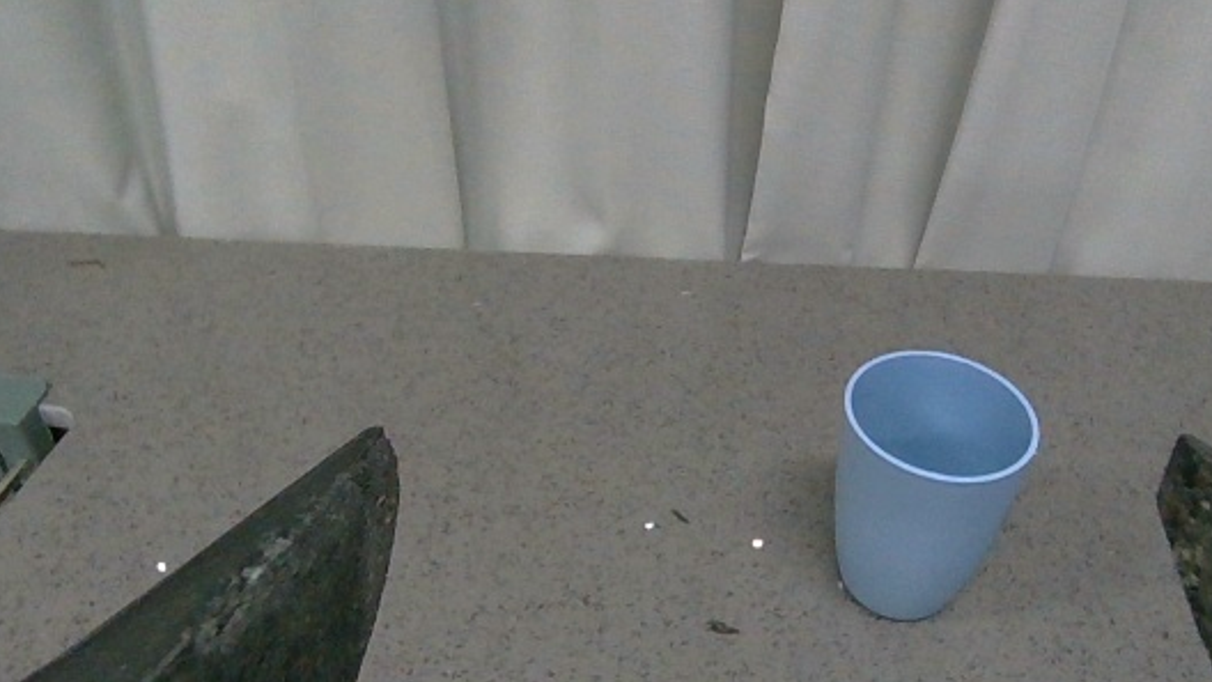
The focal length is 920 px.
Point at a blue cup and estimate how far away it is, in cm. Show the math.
Position in the image: (942, 435)
Endpoints: (920, 619), (948, 354)
Span in pixels = √((948 - 920)² + (619 - 354)²) = 266 px
Real span ≈ 11.6 cm
Distance = focal length · real span / span in pixels = 920 · 11.6 / 266 = 40.1 cm
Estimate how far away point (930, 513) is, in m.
0.350
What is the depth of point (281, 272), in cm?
61.7
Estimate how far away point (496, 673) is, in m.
0.376
